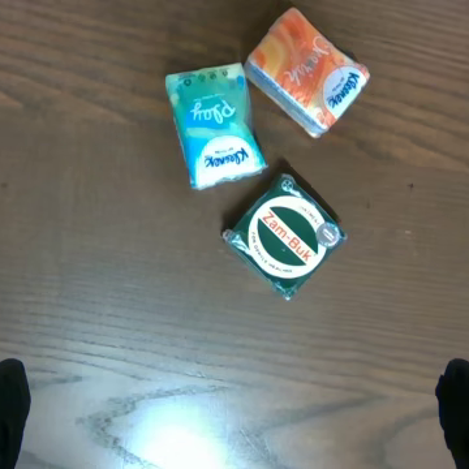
**Question:** Before I go further, how long is the teal tissue pack located at x=211, y=127 in mm? Answer in a sentence.
**Answer:** I make the teal tissue pack located at x=211, y=127 about 74 mm.

**Question:** Any idea how wide the teal tissue pack located at x=211, y=127 is in mm? Tell me briefly.
**Answer:** Probably around 49 mm.

**Question:** Do you know how wide the orange pack located at x=306, y=74 is in mm? Tell me briefly.
**Answer:** Something like 74 mm.

**Question:** please estimate depth for the orange pack located at x=306, y=74
In mm, please. Tell me briefly.
**Answer:** Close to 285 mm.

**Question:** Depth reading at the green round tin located at x=285, y=235 in mm? Tell me briefly.
**Answer:** Close to 291 mm.

